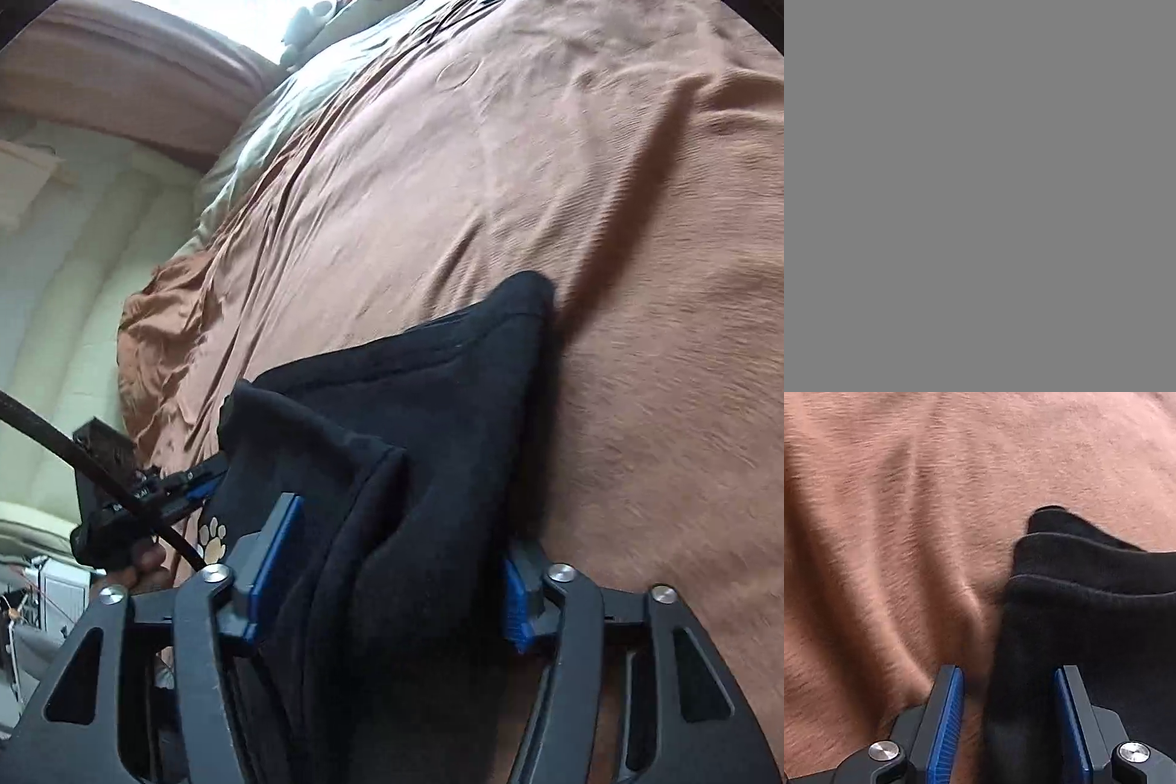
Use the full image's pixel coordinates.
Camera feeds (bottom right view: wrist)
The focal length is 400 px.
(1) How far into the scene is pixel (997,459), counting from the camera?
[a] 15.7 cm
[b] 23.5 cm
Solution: [a]
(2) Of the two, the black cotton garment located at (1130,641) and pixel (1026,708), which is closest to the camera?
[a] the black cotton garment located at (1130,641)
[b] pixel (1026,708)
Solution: [b]
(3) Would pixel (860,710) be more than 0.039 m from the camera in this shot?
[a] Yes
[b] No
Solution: [a]
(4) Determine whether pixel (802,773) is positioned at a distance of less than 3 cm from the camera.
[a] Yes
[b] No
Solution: [b]
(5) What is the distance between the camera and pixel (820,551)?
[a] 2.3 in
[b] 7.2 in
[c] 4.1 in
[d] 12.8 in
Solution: [c]
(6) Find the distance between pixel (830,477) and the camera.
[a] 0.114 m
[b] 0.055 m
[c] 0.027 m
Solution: [a]
